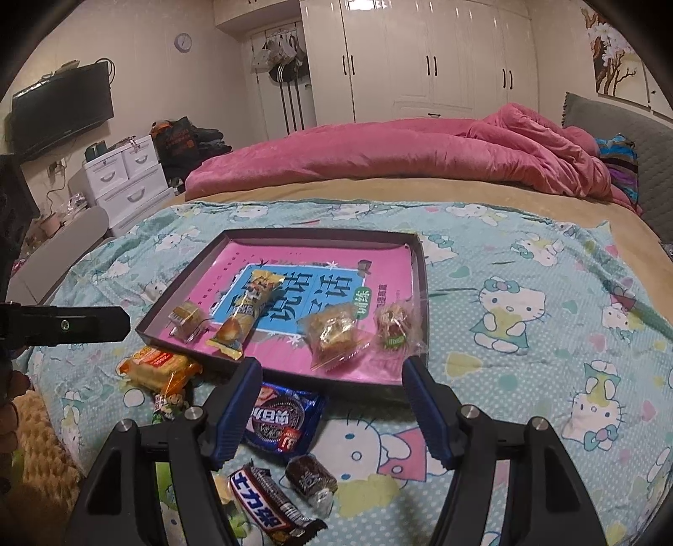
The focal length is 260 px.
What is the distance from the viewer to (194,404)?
202 mm

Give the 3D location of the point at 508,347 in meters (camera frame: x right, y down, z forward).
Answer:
(0.174, 0.053, 0.210)

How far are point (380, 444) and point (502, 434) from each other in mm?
127

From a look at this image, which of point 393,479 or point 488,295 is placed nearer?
point 393,479

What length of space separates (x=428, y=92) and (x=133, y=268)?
2.722m

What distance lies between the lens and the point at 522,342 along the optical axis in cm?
21.0

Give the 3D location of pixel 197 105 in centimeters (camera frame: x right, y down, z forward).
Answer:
(-130.8, -181.3, 172.7)

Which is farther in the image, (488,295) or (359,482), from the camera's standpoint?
(488,295)

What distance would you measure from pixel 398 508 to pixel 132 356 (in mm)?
280

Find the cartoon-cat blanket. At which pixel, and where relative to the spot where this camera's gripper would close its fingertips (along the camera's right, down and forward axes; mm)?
(525, 328), offset (206, 1, 91)

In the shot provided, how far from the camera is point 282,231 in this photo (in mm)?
379

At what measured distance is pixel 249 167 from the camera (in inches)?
25.29

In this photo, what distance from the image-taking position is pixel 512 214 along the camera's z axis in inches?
16.39

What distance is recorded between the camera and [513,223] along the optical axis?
39.0cm

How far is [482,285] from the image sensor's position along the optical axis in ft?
0.903

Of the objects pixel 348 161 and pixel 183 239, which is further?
pixel 348 161

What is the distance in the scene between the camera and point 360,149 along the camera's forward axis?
60.9cm

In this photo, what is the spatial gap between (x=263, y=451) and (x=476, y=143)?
0.867 meters
